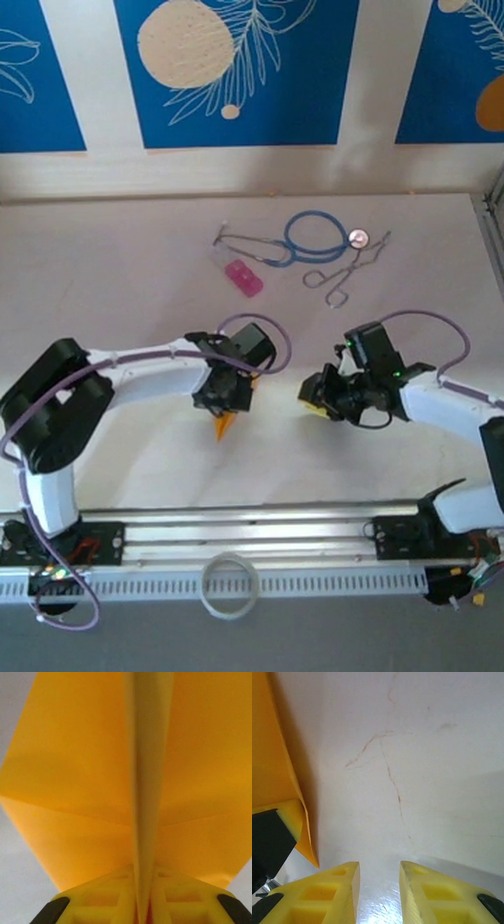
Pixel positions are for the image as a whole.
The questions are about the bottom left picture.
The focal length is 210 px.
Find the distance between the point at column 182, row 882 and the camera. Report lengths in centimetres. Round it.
Its depth is about 7 cm.
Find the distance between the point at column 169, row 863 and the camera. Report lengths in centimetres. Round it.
Its depth is about 10 cm.
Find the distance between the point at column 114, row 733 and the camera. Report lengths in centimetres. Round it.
Its depth is about 9 cm.
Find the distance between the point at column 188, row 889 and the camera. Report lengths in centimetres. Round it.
Its depth is about 7 cm.
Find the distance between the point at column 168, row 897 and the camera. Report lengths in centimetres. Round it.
Its depth is about 6 cm.
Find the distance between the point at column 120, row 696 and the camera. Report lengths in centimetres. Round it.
Its depth is about 9 cm.
